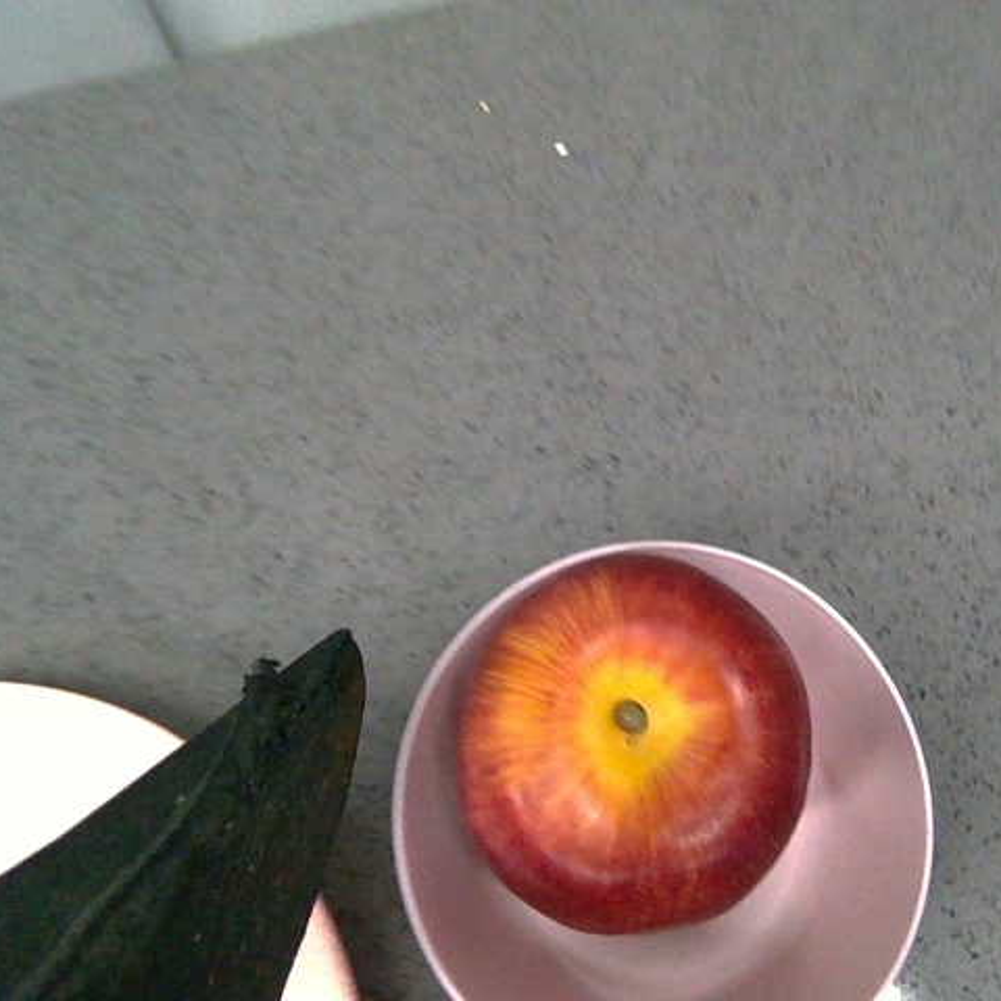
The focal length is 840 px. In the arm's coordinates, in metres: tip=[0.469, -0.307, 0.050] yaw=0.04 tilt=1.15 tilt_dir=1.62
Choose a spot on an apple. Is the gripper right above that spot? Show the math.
Apple: pixel (637, 739)
Where the gripper would land: (672, 818)
Offset right in the image: about -0.006 m
Offset up in the image: about 0.013 m
Image right, in the arm's axes = (cos(yaw), sin(yaw)) = (cos(0.04), sin(0.04)) = (0.999, 0.040)
Image up, in the arm's axes = (-sin(yaw), cos(yaw)) = (-0.040, 0.999)
Move = offset right * image right + offset up * image up = -0.006 * (0.999, 0.040) + 0.013 * (-0.040, 0.999) = (-0.007, 0.013) m
Target = tip + move = (0.469, -0.307) + (-0.007, 0.013) = (0.462, -0.294) m
Length of the move = sqrt((-0.007)^2 + 0.013^2) = 0.015 m
Lined up (within 0.02 m)? 0.015 < 0.02, so yes
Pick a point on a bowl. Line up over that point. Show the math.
Bowl: pixel (874, 826)
Where the gripper would land: (672, 818)
Offset right in the image: about 0.050 m
Offset up in the image: about 0.009 m
Image right, in the arm's axes = (cos(yaw), sin(yaw)) = (cos(0.04), sin(0.04)) = (0.999, 0.040)
Image up, in the arm's axes = (-sin(yaw), cos(yaw)) = (-0.040, 0.999)
Move = offset right * image right + offset up * image up = 0.050 * (0.999, 0.040) + 0.009 * (-0.040, 0.999) = (0.050, 0.011) m
Target = tip + move = (0.469, -0.307) + (0.050, 0.011) = (0.519, -0.296) m
Length of the move = sqrt(0.050^2 + 0.011^2) = 0.051 m
Lined up already (within 0.02 m)? 0.051 >= 0.02, so no
